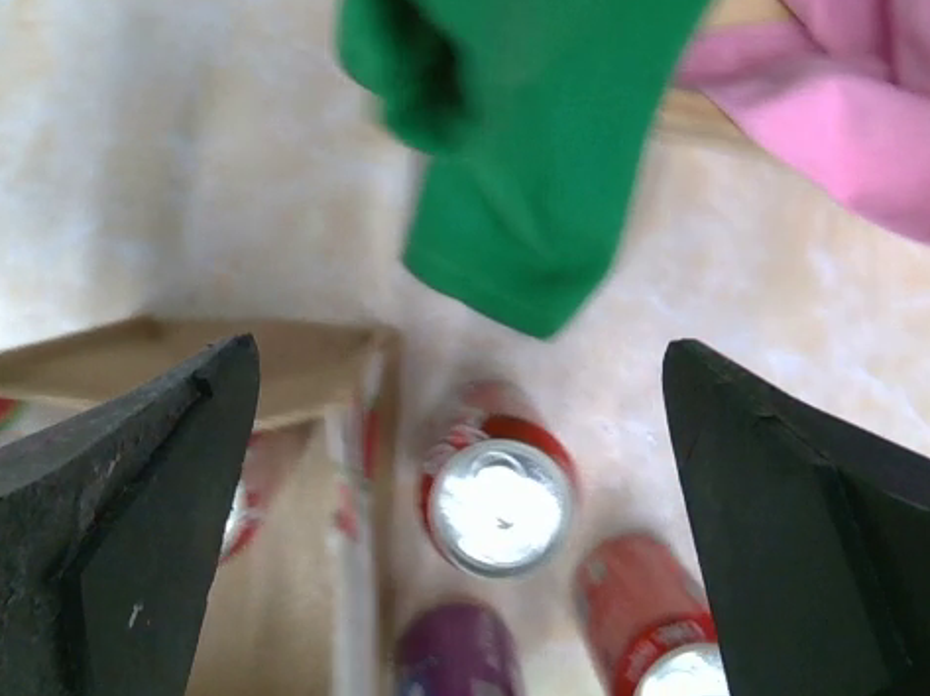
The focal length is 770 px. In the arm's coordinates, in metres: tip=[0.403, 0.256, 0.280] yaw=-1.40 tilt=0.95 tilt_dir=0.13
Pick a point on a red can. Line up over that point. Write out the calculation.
Red can: pixel (500, 500)
Spot straight below the gripper: (441, 326)
Error right in the picture ≈ 0.022 m
Error up in the picture ≈ -0.064 m
Picture right, in the arm's axes = (cos(yaw), sin(yaw)) = (cos(-1.40), sin(-1.40)) = (0.170, -0.985)
Picture up, in the arm's axes = (-sin(yaw), cos(yaw)) = (0.985, 0.170)
Move = error right · picture right + error up · picture up = 0.022 · (0.170, -0.985) + (-0.064) · (0.985, 0.170) = (-0.059, -0.033) m
Target = tip + move = (0.403, 0.256) + (-0.059, -0.033) = (0.344, 0.223) m
Length of the move = √((-0.059)² + (-0.033)²) = 0.068 m
Lined up before the move (within 0.02 m)? 0.068 ≥ 0.02, so no
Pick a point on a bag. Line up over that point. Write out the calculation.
Bag: pixel (305, 368)
Spot straight below the gripper: (441, 326)
Error right in the picture ≈ -0.059 m
Error up in the picture ≈ -0.016 m
Picture right, in the arm's axes = (cos(yaw), sin(yaw)) = (cos(-1.40), sin(-1.40)) = (0.170, -0.985)
Picture up, in the arm's axes = (-sin(yaw), cos(yaw)) = (0.985, 0.170)
Move = error right · picture right + error up · picture up = -0.059 · (0.170, -0.985) + (-0.016) · (0.985, 0.170) = (-0.026, 0.055) m
Target = tip + move = (0.403, 0.256) + (-0.026, 0.055) = (0.377, 0.311) m
Length of the move = √((-0.026)² + 0.055²) = 0.061 m
Lined up before the move (within 0.02 m)? 0.061 ≥ 0.02, so no
